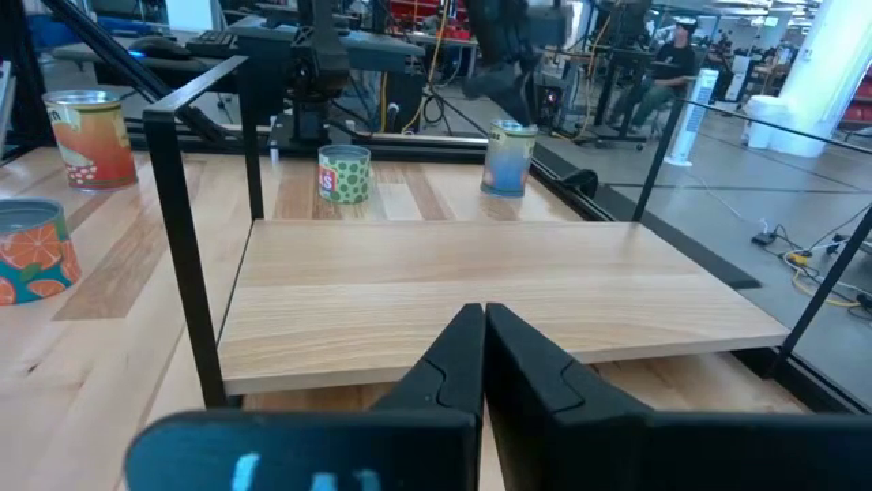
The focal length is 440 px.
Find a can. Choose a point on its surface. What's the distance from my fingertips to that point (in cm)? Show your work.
Where the fingertips would meet: at (483, 325), depth ~ 10.9 cm
Can: at (86, 117), depth ~ 47.6 cm
Ahead = object depth - fingertip depth = 47.6 - 10.9 = 36.7 cm
Right of the fingertips ~ -39.6 cm
Down from the fingertips ~ -16.2 cm
Total distance = sqrt(ahead**2 + right**2 + down**2) = sqrt(36.7**2 + (-39.6)**2 + (-16.2)**2) = 56.4 cm
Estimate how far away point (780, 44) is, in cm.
429.5
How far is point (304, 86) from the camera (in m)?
0.651
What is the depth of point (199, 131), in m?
0.661
